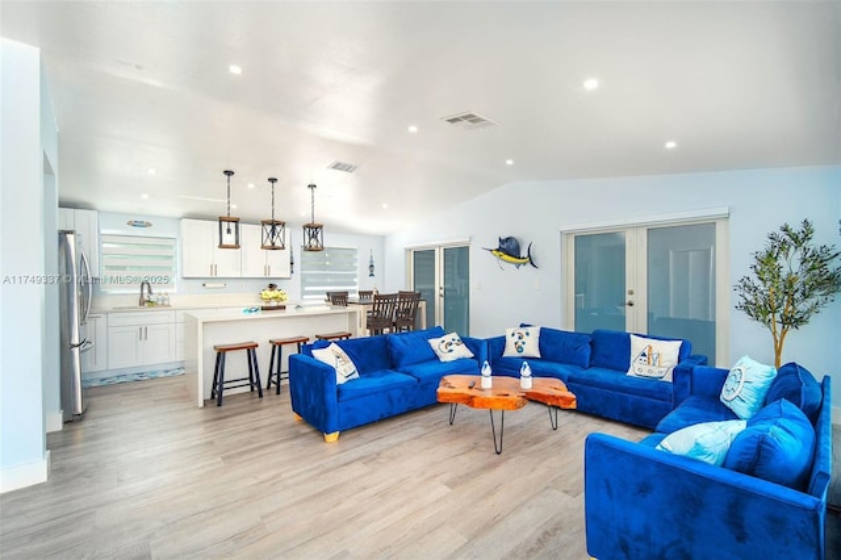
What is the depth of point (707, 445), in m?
1.688
